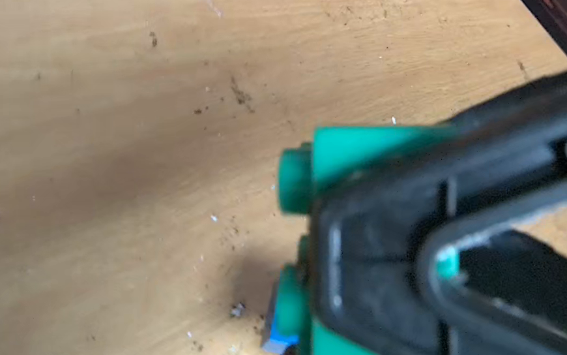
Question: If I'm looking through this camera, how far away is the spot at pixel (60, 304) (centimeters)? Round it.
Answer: 26 centimeters

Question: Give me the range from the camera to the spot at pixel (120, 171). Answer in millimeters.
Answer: 302 millimeters

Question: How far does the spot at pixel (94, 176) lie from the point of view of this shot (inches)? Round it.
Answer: 12 inches

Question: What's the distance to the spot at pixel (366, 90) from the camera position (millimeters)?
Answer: 402 millimeters

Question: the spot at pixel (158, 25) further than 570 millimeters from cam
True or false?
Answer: false

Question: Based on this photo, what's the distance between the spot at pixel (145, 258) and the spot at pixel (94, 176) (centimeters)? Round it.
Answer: 6 centimeters

